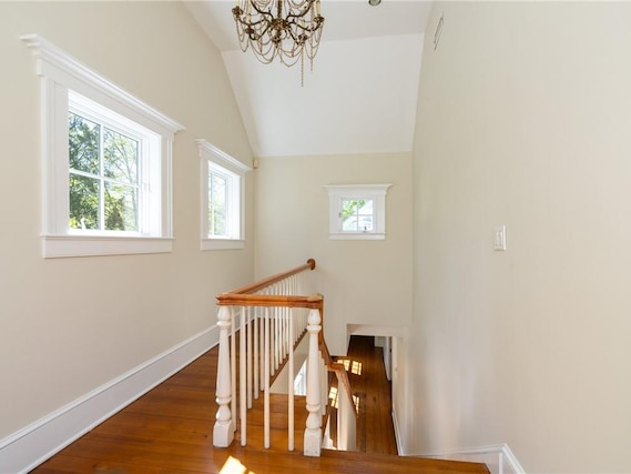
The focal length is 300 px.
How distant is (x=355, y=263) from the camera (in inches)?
177

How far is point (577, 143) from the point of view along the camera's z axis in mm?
965

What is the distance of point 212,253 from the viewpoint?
328cm

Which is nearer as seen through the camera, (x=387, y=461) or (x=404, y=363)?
(x=387, y=461)

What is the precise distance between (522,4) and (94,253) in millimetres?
2549

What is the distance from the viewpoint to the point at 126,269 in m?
2.10

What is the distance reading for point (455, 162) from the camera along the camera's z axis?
218 centimetres

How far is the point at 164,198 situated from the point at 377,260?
118 inches

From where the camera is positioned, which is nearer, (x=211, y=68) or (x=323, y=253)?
(x=211, y=68)

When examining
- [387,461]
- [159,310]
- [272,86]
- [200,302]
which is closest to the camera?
[387,461]

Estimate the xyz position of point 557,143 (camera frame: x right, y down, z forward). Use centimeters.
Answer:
(85, -33, 106)

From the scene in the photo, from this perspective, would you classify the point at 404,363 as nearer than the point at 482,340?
No

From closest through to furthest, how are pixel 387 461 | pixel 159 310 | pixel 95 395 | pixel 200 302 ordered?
pixel 387 461 < pixel 95 395 < pixel 159 310 < pixel 200 302

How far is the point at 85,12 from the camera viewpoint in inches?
69.7

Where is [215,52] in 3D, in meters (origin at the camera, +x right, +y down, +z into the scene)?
(-1.12, -2.07, 3.34)

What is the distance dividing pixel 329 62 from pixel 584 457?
12.3ft

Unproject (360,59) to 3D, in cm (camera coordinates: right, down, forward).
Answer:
(51, -202, 341)

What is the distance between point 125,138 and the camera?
2250 millimetres

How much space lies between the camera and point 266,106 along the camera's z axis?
12.8ft

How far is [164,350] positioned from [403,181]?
3602 mm

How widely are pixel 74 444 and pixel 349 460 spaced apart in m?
1.56

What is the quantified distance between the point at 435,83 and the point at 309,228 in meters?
2.50

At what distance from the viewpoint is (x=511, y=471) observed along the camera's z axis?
133 centimetres
